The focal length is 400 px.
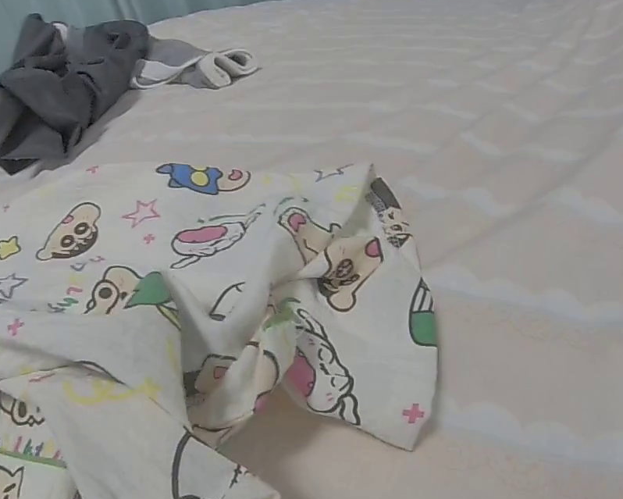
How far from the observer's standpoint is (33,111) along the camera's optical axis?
1.310 feet

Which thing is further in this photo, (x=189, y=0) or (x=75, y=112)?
(x=189, y=0)

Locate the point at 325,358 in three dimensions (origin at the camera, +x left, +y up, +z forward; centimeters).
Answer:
(-0.7, -4.5, 17.0)

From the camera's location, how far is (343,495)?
5.53 inches

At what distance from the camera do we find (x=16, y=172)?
46.3cm

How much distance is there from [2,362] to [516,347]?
23.5cm

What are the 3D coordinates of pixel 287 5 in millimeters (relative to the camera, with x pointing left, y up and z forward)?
(32, 641, 1028)

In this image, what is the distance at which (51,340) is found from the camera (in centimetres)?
11.9

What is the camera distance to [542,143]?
32.4cm

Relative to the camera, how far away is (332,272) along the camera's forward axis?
0.663ft

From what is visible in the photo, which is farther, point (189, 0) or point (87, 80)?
point (189, 0)

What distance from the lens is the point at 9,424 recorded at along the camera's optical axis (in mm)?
147

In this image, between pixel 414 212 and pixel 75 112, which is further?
pixel 75 112

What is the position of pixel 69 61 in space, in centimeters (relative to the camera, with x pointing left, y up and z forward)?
(34.6, 30.8, 53.4)

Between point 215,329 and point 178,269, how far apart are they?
0.074 meters

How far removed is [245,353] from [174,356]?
31 mm

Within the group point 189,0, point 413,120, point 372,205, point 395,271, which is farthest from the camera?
point 189,0

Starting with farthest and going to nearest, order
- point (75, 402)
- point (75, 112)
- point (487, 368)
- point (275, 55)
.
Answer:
point (275, 55) → point (75, 112) → point (487, 368) → point (75, 402)

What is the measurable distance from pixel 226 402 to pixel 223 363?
0.048ft

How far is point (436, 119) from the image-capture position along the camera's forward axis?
37.9 centimetres

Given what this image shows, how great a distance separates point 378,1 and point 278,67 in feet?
1.695

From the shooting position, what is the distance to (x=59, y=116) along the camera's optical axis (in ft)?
1.364

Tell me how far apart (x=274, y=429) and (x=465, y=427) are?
0.270 ft
